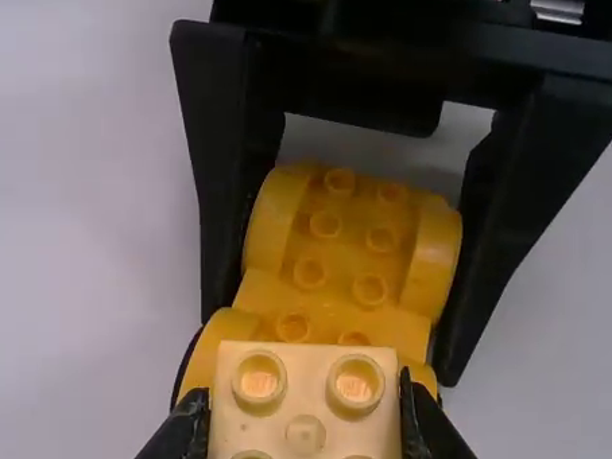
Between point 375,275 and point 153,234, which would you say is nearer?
point 375,275

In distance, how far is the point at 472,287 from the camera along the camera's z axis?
12.8 centimetres

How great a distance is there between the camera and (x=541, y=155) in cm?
11.7

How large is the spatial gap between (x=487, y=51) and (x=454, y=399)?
0.092 m

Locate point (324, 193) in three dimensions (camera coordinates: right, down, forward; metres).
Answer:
(0.005, -0.010, 0.148)

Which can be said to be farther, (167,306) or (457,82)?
(167,306)

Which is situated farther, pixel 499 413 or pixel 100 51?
pixel 100 51

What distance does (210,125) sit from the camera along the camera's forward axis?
0.127m

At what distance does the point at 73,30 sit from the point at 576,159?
0.685 ft

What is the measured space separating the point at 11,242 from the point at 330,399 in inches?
5.09

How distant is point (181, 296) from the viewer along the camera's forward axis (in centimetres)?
16.0

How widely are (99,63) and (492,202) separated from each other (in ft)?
0.560

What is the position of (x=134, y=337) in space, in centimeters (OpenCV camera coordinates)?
(-5.0, 3.2, 15.2)

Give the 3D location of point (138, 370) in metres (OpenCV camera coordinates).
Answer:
(-0.048, 0.040, 0.147)

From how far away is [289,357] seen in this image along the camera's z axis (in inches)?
3.68

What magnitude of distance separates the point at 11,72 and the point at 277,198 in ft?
0.473

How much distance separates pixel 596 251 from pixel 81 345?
16.6 cm

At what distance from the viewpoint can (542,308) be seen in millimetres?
165

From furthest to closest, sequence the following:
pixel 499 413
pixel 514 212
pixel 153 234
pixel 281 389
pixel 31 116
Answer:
pixel 31 116 > pixel 153 234 > pixel 499 413 > pixel 514 212 > pixel 281 389

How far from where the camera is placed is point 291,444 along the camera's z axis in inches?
3.35

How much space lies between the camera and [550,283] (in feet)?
0.557

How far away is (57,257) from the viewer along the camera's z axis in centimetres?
16.5

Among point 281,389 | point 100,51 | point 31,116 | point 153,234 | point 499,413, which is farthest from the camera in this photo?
point 100,51
